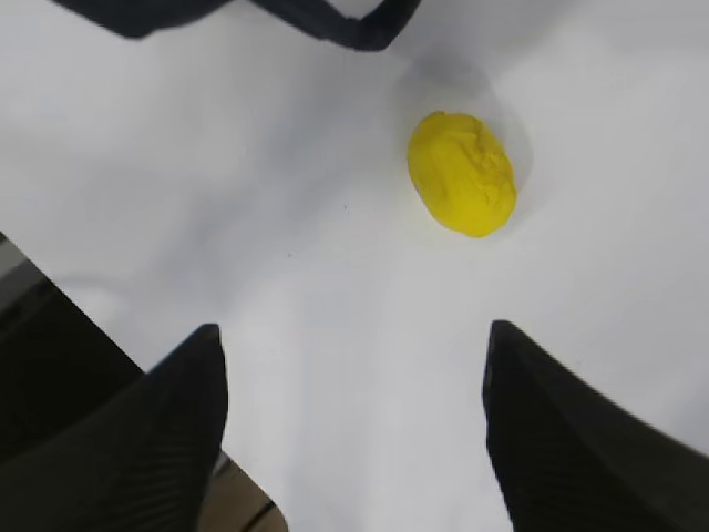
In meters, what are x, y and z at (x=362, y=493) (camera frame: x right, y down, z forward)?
(0.004, 0.158, 0.348)

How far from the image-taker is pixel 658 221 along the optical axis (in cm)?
32.9

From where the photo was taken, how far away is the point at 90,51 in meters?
0.34

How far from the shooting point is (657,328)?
33.3 cm

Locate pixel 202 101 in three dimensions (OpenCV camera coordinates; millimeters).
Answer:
(-96, -89, 338)

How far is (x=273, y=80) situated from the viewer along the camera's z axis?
0.34 m

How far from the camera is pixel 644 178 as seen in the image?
329 millimetres

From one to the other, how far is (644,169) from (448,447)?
208 millimetres

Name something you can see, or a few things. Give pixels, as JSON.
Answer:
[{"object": "lemon", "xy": [462, 173]}]

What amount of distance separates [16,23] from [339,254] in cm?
24.7

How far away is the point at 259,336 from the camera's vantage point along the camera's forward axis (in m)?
0.34

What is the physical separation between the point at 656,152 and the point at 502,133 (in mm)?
91

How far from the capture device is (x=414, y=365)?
34.1 centimetres

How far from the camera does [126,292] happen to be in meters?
0.35

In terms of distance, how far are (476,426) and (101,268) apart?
256 mm
